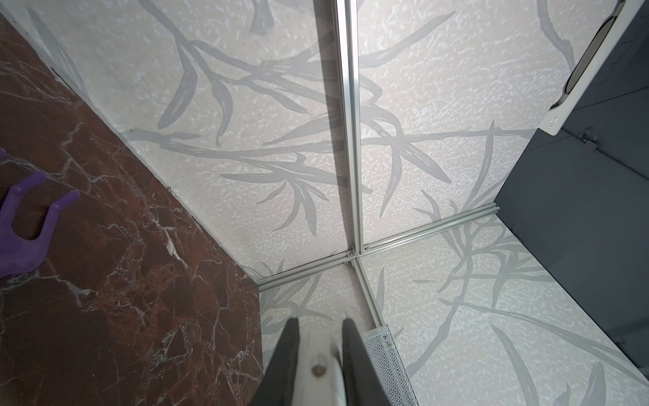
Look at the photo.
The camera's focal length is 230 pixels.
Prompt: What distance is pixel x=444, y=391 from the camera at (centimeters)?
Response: 60.7 cm.

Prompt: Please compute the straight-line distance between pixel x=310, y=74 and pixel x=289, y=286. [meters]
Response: 0.673 m.

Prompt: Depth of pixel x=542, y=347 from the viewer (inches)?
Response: 24.8 in.

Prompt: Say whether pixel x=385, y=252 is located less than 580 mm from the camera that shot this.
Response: Nope.

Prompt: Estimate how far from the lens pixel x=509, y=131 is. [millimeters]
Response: 634 mm.

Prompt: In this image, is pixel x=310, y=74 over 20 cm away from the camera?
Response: Yep.

